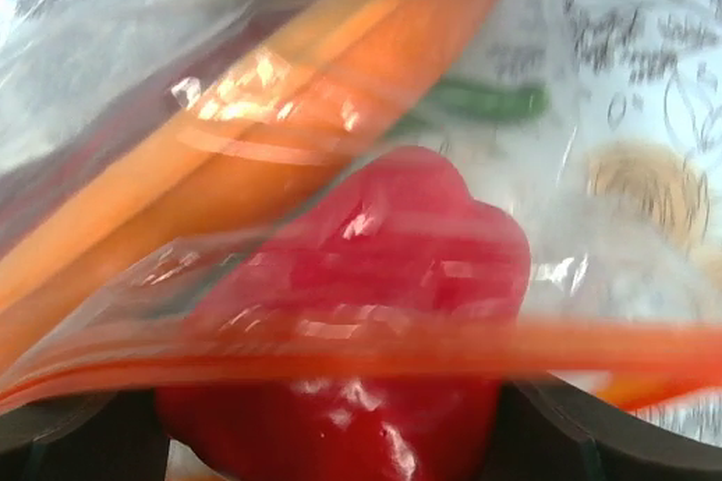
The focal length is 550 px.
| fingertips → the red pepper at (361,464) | 2.2in |
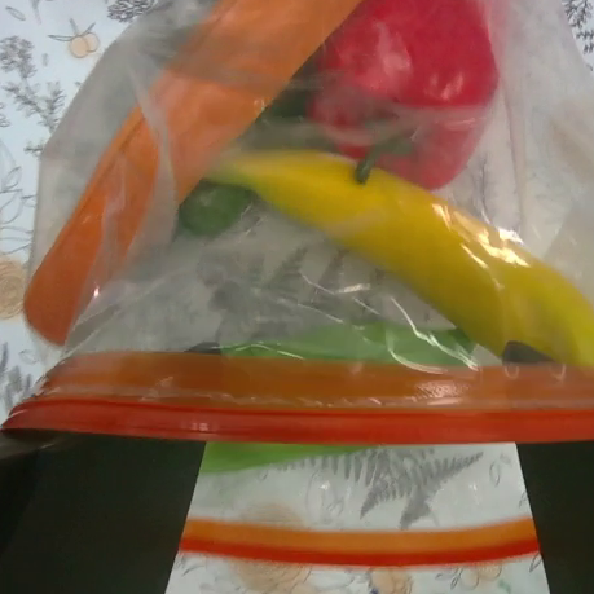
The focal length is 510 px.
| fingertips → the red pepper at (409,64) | 4.7in |
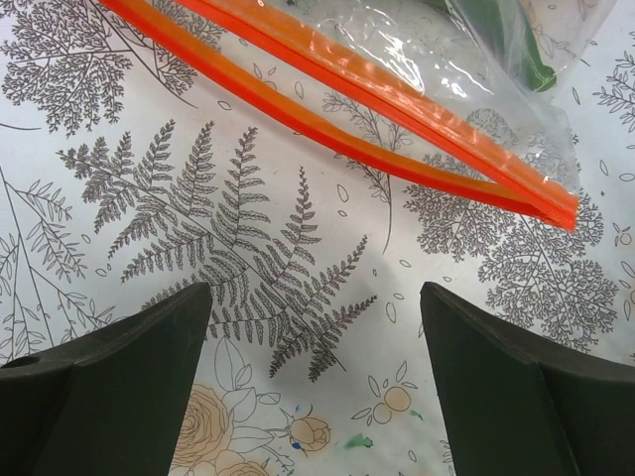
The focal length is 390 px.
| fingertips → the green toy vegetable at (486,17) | 6.0in |
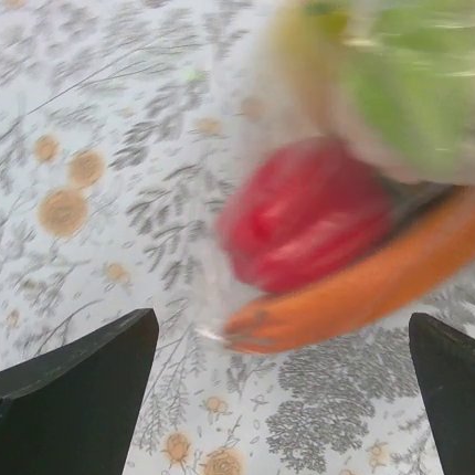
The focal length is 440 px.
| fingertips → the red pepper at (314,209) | 2.7in |
